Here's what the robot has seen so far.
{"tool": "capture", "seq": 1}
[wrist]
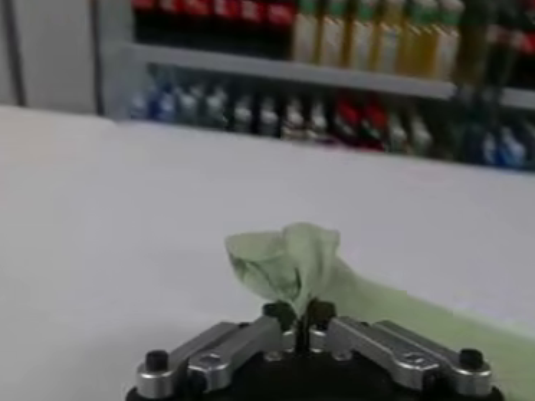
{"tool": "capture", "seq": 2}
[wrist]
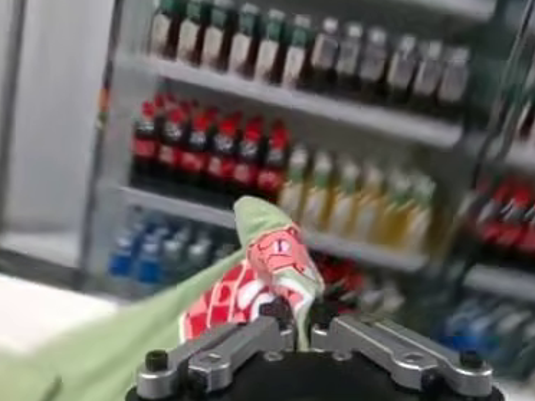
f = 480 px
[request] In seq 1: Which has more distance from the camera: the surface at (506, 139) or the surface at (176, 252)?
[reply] Comparing the surface at (506, 139) and the surface at (176, 252), the more distant object is the surface at (506, 139).
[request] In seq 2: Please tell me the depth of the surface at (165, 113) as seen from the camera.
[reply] Relative to the camera, the surface at (165, 113) sits at a depth of 131.6 centimeters.
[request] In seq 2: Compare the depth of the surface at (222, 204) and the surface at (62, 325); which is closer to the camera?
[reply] Depth-wise, of the surface at (222, 204) and the surface at (62, 325), the nearer is the surface at (62, 325).
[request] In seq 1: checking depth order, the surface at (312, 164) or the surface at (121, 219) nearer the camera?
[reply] Depth-wise, of the surface at (312, 164) and the surface at (121, 219), the nearer is the surface at (121, 219).
